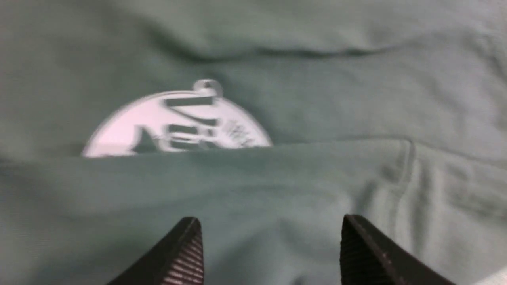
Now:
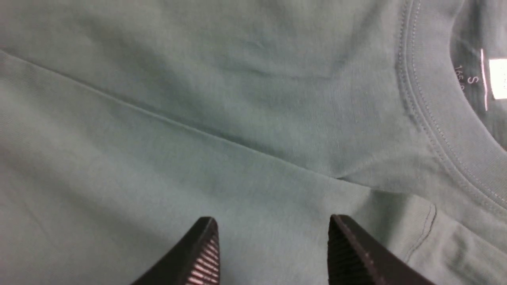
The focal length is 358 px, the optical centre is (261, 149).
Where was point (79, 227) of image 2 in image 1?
[7, 93]
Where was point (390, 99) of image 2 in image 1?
out of view
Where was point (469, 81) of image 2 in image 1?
out of view
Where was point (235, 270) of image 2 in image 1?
[222, 165]
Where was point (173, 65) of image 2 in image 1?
out of view
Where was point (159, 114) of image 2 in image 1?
out of view
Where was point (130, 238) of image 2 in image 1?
[81, 114]
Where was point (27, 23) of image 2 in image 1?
out of view
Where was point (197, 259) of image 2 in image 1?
on the gripper
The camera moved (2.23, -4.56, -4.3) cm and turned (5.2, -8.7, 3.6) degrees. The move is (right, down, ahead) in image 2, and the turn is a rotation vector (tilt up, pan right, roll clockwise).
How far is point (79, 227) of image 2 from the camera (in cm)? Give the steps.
Match in image 1: (7, 93)
Lens distortion: small
Without the rotation = (7, 93) rotated by (-5.2, 8.7, -3.6) degrees = (81, 142)
Shift in y = 142 - 227 = -85 px
Pixels from centre = 142 - 149 = -7 px
Depth = (focal length × move down - pixels from centre × move ahead) / shift = (358 × (-4.56) - (-7) × (-4.3)) / (-85) = (-1632.48 - 30.1) / (-85) = -1662.58 / (-85) = 19.6 cm
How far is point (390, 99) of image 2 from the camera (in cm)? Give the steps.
Match in image 1: out of view, so can't triangulate
Depth ≈ 19.1 cm
